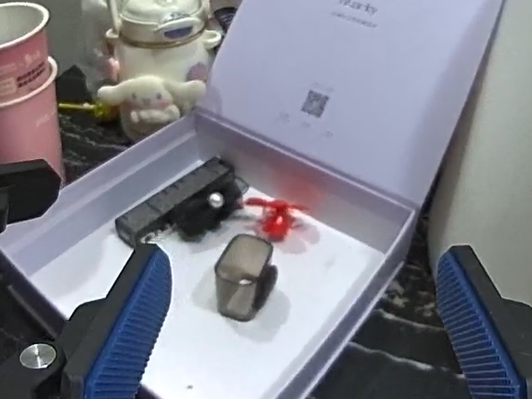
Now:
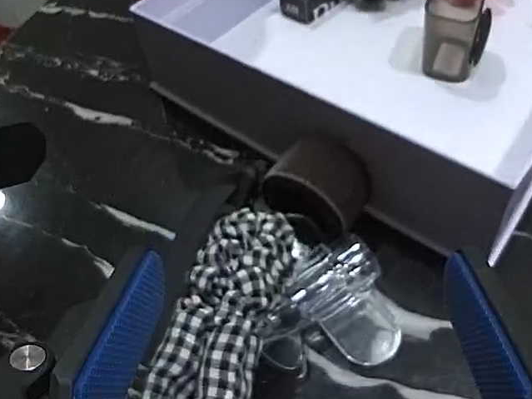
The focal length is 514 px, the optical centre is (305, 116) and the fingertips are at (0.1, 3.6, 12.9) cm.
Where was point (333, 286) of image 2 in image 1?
out of view
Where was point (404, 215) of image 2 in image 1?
out of view
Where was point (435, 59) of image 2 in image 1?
[229, 300]
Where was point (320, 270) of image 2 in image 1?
out of view
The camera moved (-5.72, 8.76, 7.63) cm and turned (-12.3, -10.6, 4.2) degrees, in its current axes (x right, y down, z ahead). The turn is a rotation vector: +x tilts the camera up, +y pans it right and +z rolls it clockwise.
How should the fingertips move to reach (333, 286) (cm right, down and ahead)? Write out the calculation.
Same point in image 1: out of view, so can't triangulate
Estimated depth ≈ 18.6 cm
Right of the camera ≈ 1.0 cm
Down from the camera ≈ 6.4 cm
From the fingertips = (right, down, depth) − fingertips = (1.0, 6.4, 18.6) − (0.1, 3.6, 12.9) = (0.9, 2.8, 5.7) cm
Between the fingers? no
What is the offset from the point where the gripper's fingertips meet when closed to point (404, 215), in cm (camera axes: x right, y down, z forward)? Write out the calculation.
Same point in image 1: out of view, so can't triangulate
Estimated depth ≈ 21.5 cm
Right of the camera ≈ 4.2 cm
Down from the camera ≈ 4.3 cm
From the fingertips = (right, down, depth) − fingertips = (4.2, 4.3, 21.5) − (0.1, 3.6, 12.9) = (4.1, 0.7, 8.6) cm
Between the fingers? no
